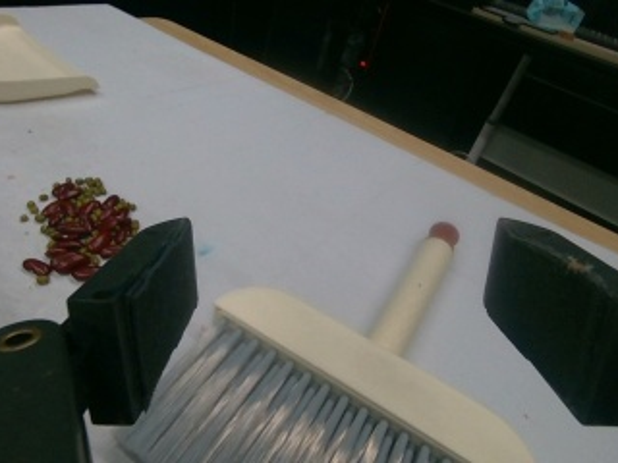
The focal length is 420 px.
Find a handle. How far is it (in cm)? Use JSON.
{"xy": [404, 311], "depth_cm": 25.9}
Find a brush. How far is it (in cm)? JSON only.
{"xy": [290, 390], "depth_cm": 20.1}
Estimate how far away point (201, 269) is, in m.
0.249
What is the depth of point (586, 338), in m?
0.070
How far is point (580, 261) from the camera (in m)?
0.075
